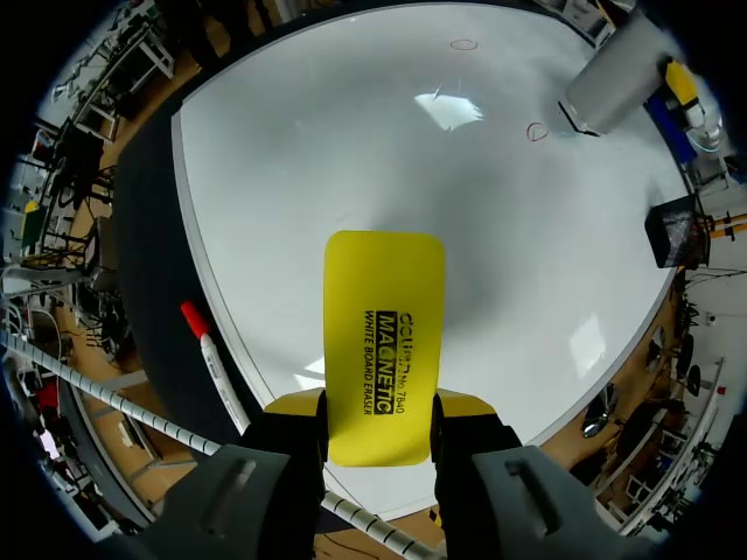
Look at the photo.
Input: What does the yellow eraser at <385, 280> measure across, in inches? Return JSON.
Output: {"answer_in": 1.8}
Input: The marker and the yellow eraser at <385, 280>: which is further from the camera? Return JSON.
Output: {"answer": "marker"}
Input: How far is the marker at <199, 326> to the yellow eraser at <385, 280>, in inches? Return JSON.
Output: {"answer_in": 7.5}
